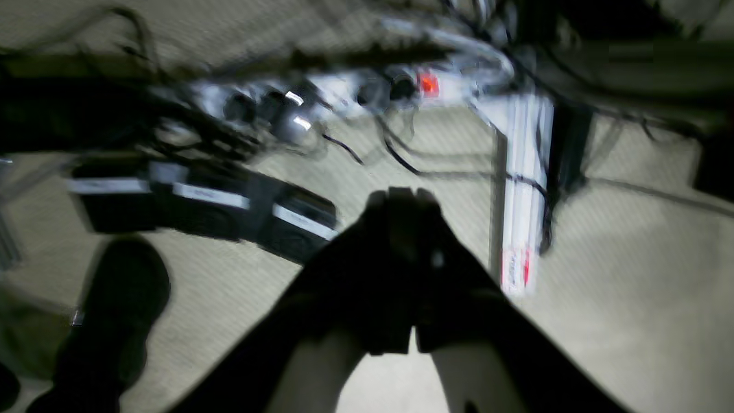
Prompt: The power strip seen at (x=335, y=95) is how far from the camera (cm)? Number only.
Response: 48.3

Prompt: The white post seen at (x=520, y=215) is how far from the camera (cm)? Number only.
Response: 58.6

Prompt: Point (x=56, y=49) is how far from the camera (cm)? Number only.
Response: 53.3

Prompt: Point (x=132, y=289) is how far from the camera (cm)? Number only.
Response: 58.8

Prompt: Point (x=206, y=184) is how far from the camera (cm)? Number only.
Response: 56.6

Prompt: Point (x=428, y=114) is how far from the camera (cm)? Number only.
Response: 56.8

